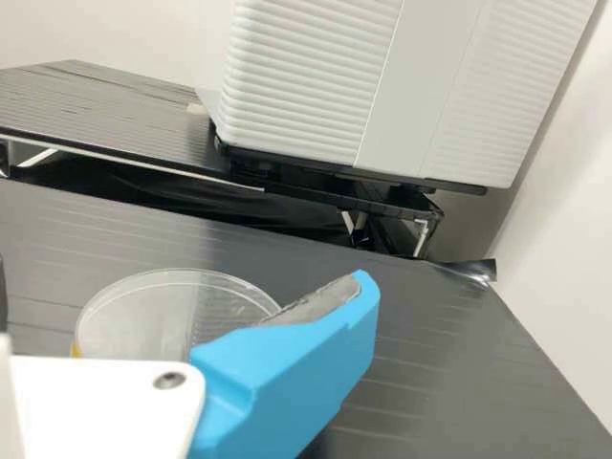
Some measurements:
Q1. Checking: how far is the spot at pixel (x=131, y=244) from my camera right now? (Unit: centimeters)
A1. ~25.6 cm

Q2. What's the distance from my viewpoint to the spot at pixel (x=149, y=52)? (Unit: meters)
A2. ~0.991 m

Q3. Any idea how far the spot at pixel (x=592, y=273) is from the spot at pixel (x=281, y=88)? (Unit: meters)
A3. ~0.292 m

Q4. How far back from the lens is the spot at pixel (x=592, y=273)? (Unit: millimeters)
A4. ~347 mm

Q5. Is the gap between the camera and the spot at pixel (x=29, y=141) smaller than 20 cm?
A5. nope

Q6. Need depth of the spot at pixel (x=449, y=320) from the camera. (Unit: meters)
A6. ~0.271 m

